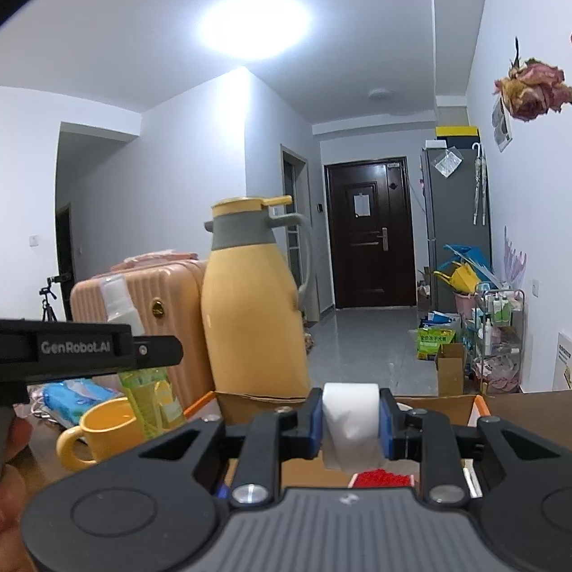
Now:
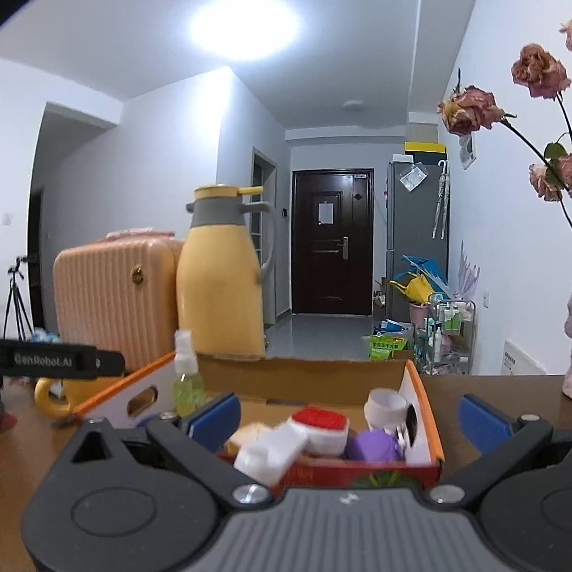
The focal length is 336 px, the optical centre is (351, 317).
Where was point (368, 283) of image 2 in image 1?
[410, 273]
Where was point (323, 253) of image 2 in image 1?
[362, 246]
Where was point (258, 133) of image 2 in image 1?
[284, 130]
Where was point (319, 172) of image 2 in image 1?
[351, 164]
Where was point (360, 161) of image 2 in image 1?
[392, 149]
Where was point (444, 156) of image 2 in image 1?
[477, 139]
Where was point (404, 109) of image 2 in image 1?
[431, 93]
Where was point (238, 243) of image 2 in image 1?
[268, 265]
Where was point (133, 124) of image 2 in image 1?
[154, 134]
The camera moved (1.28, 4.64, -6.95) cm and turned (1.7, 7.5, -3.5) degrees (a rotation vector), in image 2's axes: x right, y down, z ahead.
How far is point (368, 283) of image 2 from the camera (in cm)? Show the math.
Same point in image 1: (410, 273)
Lens distortion: small
Corrected for the turn = (410, 273) rotated by (-1.7, -7.5, 3.5) degrees = (368, 286)
Disparity in y = 286 - 283 = 3 px, too small to triangulate
Depth ~ 466.9 cm
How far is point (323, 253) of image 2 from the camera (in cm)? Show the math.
Same point in image 1: (362, 246)
Lens distortion: small
Corrected for the turn = (362, 246) rotated by (-1.7, -7.5, 3.5) degrees = (322, 256)
Disparity in y = 256 - 253 = 3 px, too small to triangulate
Depth ~ 466.2 cm
